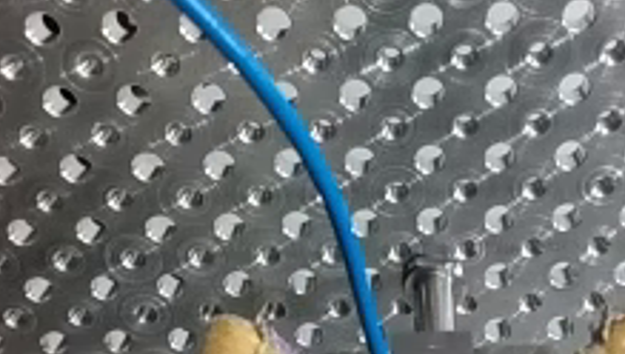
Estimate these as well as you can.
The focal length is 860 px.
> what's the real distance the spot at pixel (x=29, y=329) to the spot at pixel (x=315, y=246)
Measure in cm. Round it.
Just about 10 cm.
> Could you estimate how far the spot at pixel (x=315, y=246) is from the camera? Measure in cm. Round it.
Around 26 cm.
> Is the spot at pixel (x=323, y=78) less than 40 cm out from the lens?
yes
